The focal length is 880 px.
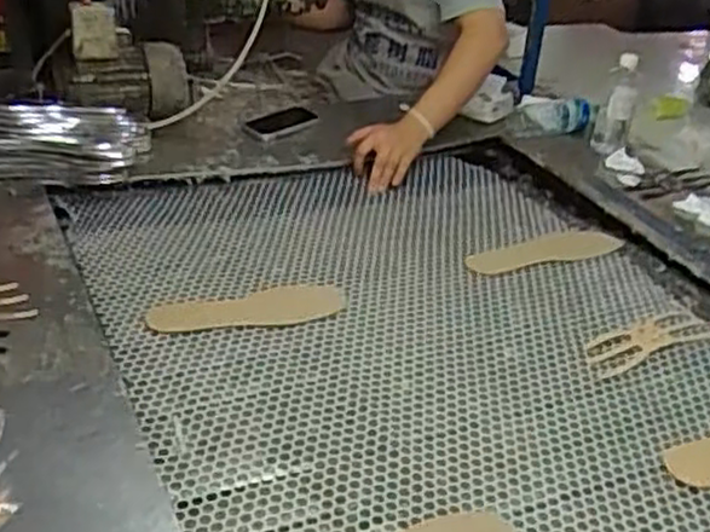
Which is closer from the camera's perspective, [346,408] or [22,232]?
[346,408]

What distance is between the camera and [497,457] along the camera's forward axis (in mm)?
971

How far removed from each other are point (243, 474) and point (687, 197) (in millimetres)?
911

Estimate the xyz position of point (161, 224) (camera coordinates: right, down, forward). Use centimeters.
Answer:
(-30.2, -6.5, 137.0)

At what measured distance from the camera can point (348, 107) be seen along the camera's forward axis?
67.34 inches

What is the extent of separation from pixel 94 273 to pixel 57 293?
0.11m

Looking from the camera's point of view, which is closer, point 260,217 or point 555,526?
point 555,526

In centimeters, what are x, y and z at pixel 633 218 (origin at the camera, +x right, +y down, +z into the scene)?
(44.1, -7.6, 140.1)

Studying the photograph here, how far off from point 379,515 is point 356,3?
4.153 ft

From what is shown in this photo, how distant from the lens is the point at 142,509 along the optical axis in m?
0.83

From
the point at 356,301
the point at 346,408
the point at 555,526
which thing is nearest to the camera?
the point at 555,526

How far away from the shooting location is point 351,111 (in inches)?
66.72

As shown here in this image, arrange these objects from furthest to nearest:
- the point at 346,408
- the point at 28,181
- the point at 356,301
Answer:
1. the point at 28,181
2. the point at 356,301
3. the point at 346,408

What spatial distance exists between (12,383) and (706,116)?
4.817 feet

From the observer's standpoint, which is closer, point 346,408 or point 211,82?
point 346,408

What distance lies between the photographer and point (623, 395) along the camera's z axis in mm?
1064

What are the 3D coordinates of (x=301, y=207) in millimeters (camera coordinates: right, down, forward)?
(-89, -98, 1476)

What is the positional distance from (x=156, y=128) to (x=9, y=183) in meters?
0.32

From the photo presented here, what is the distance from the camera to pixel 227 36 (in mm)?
1790

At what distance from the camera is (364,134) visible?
5.124 ft

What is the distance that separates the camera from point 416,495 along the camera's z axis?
91.1 cm

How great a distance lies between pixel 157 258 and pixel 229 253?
10.7cm

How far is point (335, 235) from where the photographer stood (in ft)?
4.53
